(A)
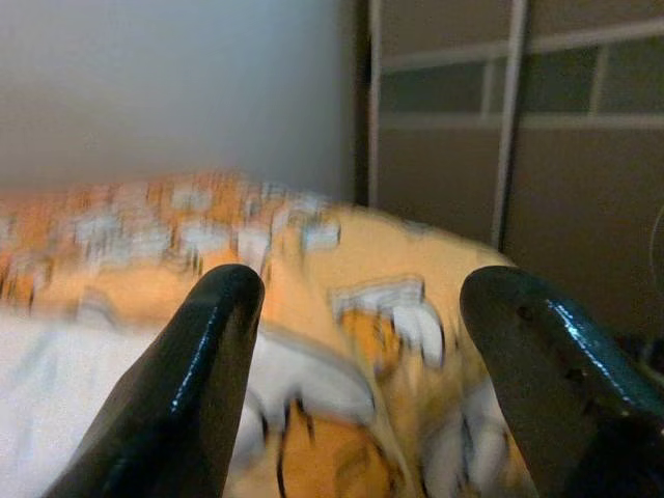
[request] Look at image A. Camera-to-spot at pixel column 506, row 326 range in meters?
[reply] 0.085m
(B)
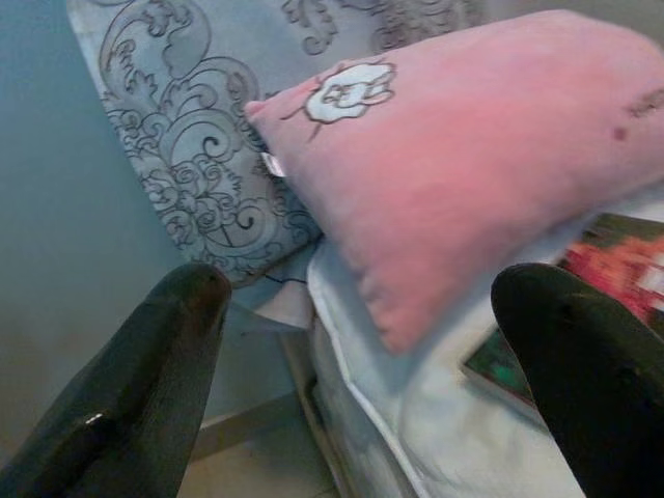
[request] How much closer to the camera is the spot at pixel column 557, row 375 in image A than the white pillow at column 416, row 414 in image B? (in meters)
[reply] 0.230m
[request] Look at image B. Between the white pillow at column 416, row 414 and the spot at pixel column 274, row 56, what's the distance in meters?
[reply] 0.390m
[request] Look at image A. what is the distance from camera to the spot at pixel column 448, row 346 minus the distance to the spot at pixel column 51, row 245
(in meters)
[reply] -0.315m
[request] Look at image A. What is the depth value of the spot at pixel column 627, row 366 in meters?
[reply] 0.063m
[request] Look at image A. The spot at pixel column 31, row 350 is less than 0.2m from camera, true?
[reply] nope
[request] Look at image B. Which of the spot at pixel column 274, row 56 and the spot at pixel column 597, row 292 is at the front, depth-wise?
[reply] the spot at pixel column 597, row 292
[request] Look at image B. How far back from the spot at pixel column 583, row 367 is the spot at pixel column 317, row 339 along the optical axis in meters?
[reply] 0.374m
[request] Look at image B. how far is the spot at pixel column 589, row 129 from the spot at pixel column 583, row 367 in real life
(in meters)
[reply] 0.356m
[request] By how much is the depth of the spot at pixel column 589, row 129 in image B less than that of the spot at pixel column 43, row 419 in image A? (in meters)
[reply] 0.073m
